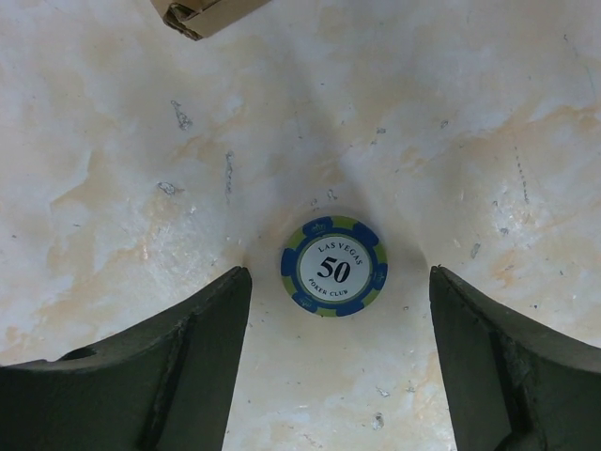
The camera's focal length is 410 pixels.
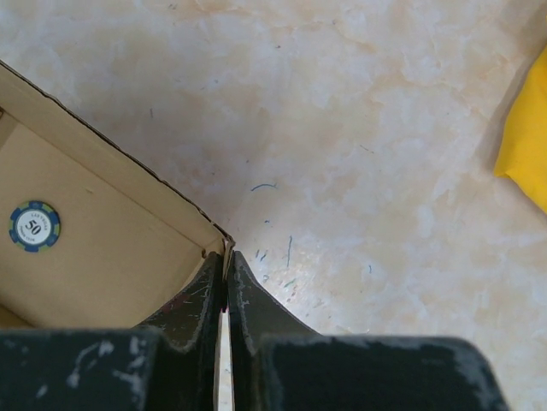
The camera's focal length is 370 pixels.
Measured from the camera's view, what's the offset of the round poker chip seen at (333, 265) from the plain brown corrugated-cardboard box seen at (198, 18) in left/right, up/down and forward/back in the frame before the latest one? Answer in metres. 0.036 right / 0.071 down / 0.044 forward
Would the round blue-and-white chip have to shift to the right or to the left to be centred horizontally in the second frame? right
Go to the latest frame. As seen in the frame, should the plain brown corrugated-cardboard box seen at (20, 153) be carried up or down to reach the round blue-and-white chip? down
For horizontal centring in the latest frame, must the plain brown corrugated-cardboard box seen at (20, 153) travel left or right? right
